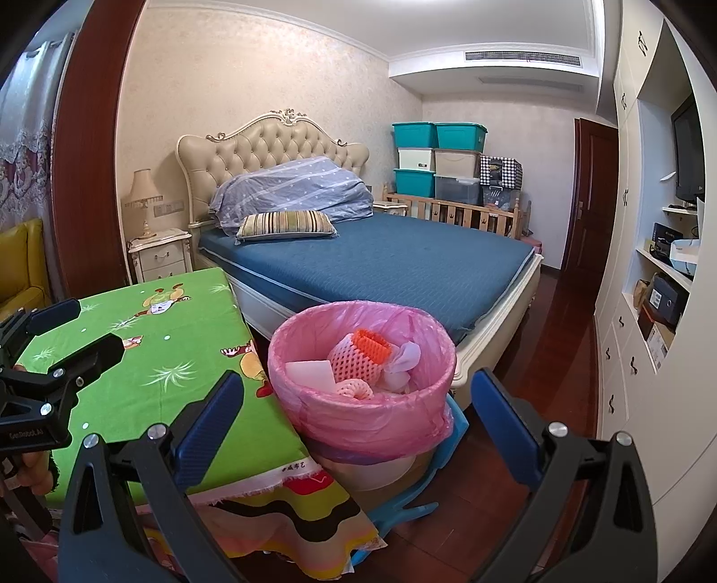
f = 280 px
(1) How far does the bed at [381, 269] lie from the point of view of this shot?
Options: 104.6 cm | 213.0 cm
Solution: 104.6 cm
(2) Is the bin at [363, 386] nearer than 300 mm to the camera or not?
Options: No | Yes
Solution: No
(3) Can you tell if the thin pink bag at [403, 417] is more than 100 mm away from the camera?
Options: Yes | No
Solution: Yes
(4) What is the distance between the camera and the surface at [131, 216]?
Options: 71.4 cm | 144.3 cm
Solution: 144.3 cm
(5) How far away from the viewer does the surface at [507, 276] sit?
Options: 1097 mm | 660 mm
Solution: 1097 mm
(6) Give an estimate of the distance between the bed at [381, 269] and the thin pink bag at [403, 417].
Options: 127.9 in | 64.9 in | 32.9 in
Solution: 32.9 in
